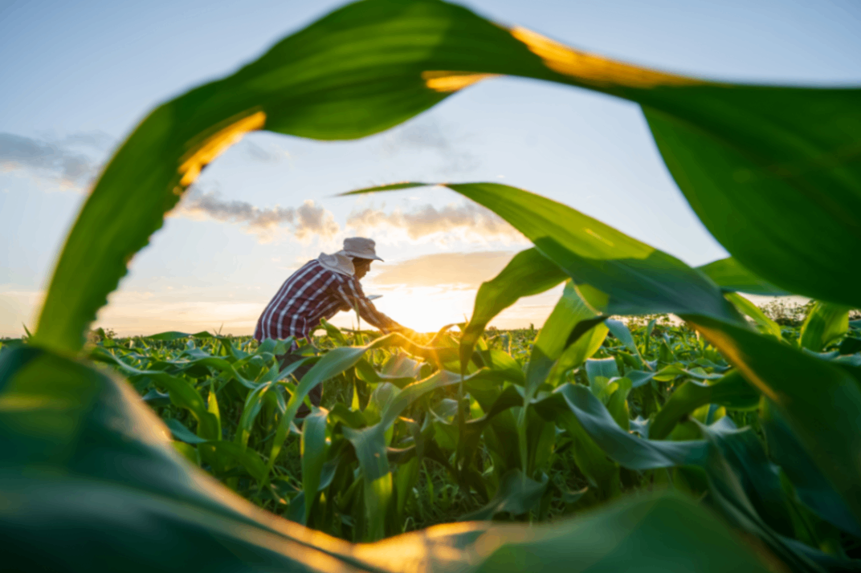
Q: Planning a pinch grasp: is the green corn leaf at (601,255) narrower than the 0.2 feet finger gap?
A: no
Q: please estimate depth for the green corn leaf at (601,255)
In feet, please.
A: 2.1
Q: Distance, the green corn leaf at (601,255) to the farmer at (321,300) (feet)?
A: 10.2
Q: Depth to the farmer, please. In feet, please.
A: 11.9
